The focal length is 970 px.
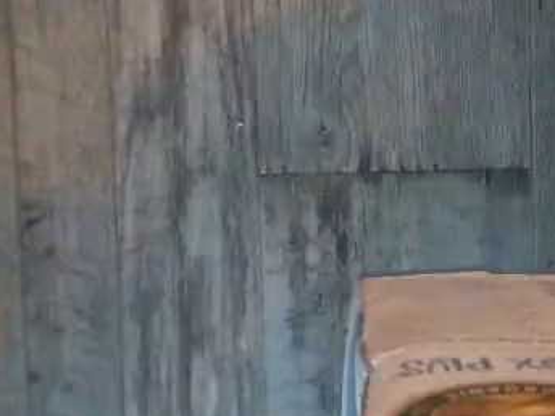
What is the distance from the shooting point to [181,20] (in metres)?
0.47

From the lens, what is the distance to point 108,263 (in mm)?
483

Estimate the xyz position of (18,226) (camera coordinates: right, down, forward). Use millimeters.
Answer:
(-124, 9, 487)

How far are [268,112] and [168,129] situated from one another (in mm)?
49

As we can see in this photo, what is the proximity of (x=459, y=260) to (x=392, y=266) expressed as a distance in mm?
32

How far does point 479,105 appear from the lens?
45.9 cm

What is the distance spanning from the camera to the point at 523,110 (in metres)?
0.46

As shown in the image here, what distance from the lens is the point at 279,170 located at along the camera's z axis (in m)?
0.47

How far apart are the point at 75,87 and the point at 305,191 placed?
120mm

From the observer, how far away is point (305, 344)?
0.48m

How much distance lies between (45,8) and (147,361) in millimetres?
176

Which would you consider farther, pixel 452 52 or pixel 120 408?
pixel 120 408

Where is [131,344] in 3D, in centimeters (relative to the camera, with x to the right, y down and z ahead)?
(-7.1, 6.7, 48.5)

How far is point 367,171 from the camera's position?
467 millimetres

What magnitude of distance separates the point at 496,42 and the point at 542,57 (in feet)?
0.08

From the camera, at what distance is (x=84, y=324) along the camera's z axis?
0.49 metres

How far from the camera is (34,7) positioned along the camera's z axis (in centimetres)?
47.8

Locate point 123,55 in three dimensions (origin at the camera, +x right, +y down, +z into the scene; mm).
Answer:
(-73, -73, 475)

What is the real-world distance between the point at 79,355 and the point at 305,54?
184 millimetres
